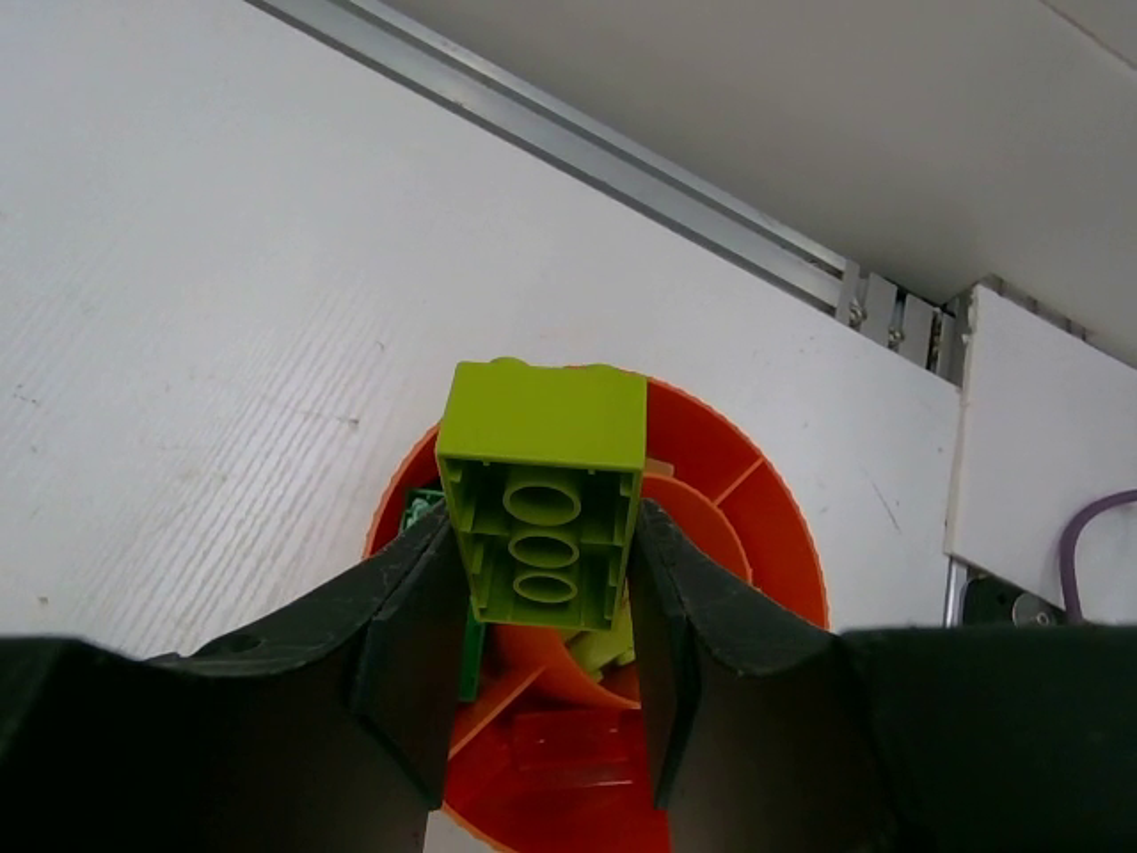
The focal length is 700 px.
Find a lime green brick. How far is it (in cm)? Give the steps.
Position in the image: (542, 445)
Edges: (443, 486), (636, 501)
Size in pixels = sqrt((636 - 443)^2 + (501 - 486)^2) = 194 px
Physical size ≈ 3.1 cm
Depth = focal length * physical size / size in pixels = 700 * 3.1 / 194 = 11.2 cm
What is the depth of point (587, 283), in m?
0.355
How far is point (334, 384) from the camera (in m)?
0.296
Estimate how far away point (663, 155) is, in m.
0.429
